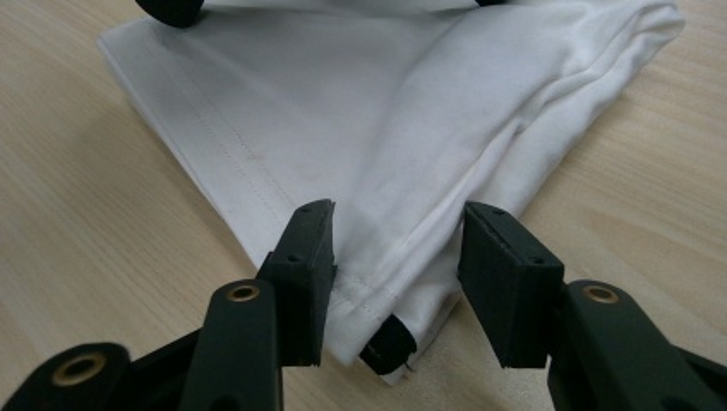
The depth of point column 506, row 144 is 0.117 m.
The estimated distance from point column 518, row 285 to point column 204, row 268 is 0.105 m.
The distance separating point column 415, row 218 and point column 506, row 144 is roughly 0.042 m.
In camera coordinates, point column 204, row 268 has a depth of 0.130 m.
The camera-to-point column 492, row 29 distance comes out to 0.149 m.
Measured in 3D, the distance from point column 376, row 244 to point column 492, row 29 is 0.107 m.
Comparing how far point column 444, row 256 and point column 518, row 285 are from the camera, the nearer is point column 518, row 285.
